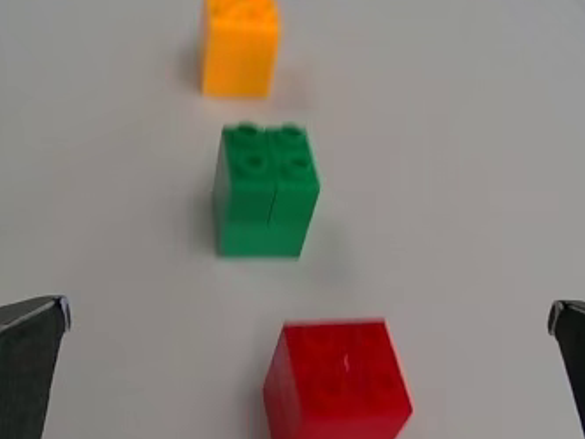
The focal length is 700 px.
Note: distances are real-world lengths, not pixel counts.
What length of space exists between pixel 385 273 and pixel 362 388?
0.272ft

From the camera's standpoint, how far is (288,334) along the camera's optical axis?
19.2cm

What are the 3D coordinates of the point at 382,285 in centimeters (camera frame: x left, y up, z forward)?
(-3.3, -2.4, 25.7)

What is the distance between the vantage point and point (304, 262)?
0.26 meters

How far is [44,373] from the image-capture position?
9.0 cm

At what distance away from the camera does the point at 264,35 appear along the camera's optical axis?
295 millimetres

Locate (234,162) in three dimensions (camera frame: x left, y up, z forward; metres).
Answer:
(0.019, 0.019, 0.234)

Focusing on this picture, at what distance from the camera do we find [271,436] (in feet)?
0.68

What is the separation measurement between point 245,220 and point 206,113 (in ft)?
0.27

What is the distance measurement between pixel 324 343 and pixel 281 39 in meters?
0.20

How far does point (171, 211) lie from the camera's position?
0.858ft

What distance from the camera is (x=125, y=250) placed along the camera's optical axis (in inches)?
9.63

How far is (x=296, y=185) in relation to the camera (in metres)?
0.23

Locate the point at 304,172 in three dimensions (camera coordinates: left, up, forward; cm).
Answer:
(-0.4, 1.5, 23.3)

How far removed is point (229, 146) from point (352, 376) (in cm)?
9.3

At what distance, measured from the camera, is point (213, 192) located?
10.49 inches

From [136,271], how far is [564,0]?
34.4 centimetres

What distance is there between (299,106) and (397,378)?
164 millimetres
